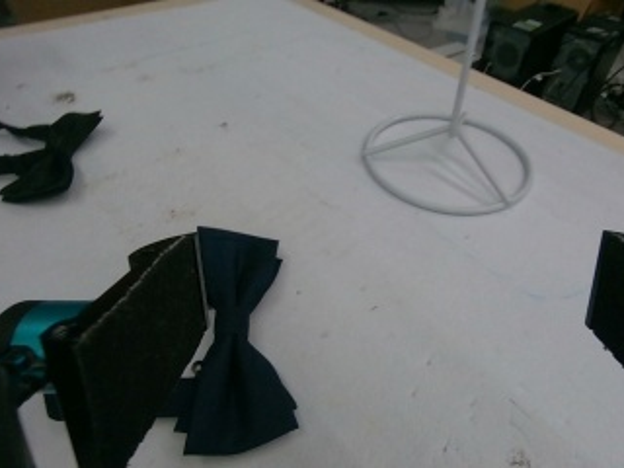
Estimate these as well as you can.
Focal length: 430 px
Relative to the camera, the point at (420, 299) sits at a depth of 0.242 m.
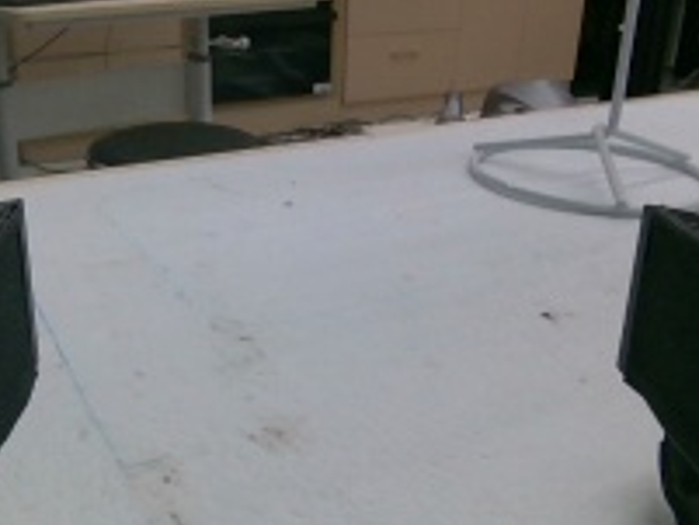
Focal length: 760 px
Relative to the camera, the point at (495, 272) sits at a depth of 0.332 m.
